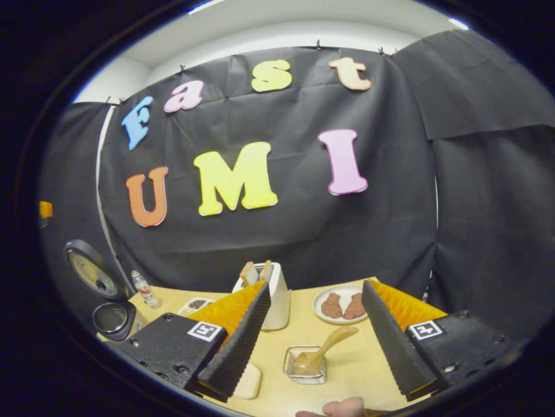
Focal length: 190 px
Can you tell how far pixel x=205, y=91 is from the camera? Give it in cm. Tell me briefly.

75.6 centimeters or so.

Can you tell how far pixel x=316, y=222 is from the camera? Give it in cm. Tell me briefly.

72.7 centimeters or so.

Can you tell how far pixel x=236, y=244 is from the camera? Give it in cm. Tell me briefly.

76.8 centimeters or so.

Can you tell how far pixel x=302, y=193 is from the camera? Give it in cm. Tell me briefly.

73.9 centimeters or so.

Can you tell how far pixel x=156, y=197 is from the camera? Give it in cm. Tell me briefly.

78.4 centimeters or so.

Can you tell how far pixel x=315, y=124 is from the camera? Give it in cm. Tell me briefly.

73.8 centimeters or so.

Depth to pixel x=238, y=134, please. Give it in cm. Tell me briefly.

It's 76.9 centimeters away.

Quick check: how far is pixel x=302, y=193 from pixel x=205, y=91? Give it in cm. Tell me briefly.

Around 83.0 centimeters.

